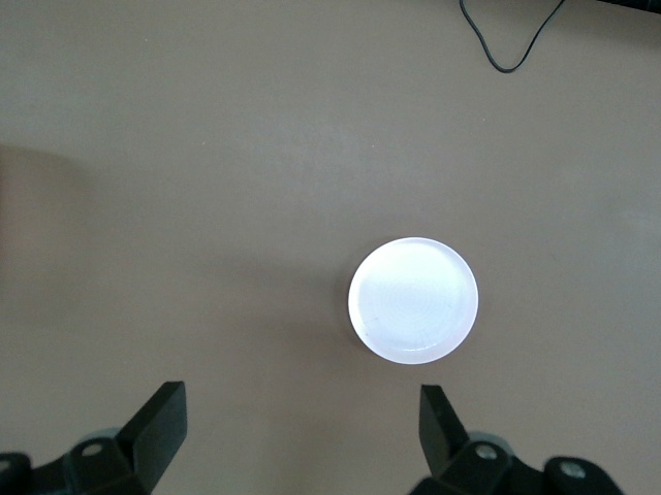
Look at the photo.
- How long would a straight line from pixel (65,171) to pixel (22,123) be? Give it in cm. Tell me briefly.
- 9.1 centimetres or so.
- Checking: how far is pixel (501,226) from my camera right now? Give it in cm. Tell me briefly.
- Roughly 57.7 centimetres from the viewpoint.
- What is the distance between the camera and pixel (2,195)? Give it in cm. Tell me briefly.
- Its depth is about 58.3 centimetres.
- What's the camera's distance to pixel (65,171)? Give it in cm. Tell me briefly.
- Approximately 57.8 centimetres.
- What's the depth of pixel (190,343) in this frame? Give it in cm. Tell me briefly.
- Its depth is about 59.9 centimetres.
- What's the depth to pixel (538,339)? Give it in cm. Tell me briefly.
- 59.2 centimetres, roughly.
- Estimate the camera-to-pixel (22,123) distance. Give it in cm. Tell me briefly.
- The camera is 57.3 centimetres from pixel (22,123).
